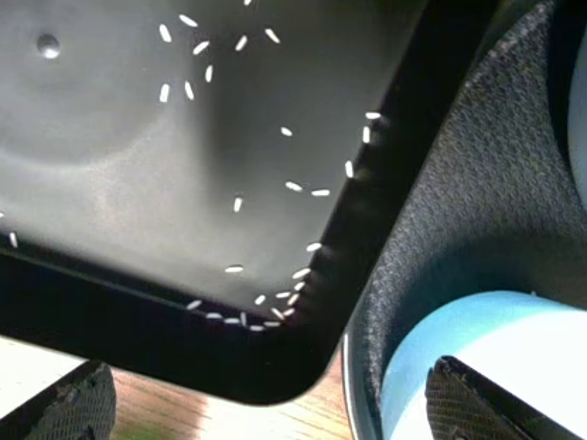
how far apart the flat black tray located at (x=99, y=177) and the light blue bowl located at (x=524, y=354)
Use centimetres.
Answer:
I'd say 17.5 centimetres.
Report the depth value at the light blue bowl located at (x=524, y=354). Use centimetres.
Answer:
Around 16.5 centimetres.
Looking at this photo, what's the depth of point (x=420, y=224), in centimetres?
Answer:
19.8 centimetres from the camera.
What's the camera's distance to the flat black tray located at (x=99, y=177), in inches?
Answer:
Around 7.3 inches.
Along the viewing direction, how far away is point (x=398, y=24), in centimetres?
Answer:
I'd estimate 18.0 centimetres.
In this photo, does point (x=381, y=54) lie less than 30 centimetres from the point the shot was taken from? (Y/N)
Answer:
Y
